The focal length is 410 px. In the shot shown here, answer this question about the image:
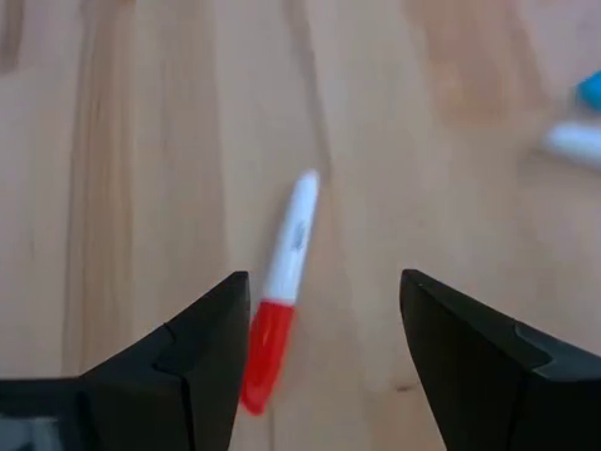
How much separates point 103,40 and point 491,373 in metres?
0.237

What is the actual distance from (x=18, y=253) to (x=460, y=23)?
223 mm

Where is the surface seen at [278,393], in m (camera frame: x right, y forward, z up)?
(-0.008, 0.145, -0.060)

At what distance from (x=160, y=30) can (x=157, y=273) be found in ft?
0.418

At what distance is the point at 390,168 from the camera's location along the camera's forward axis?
160mm

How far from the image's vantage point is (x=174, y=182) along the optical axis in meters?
0.179

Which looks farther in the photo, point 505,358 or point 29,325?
point 29,325

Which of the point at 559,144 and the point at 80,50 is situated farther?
the point at 80,50

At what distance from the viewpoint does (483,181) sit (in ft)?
0.495

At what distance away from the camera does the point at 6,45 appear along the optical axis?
231 mm

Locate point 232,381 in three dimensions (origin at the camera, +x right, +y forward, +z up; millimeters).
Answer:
(-14, 84, -32)

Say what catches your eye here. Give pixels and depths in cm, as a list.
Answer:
- red cap (266, 351): 14.4 cm

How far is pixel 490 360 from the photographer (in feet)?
0.227

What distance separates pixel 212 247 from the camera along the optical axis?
16.6cm

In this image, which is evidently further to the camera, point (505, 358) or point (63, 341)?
point (63, 341)

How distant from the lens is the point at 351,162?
0.164 metres

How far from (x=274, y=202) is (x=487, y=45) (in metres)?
0.108

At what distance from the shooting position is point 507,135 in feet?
0.505
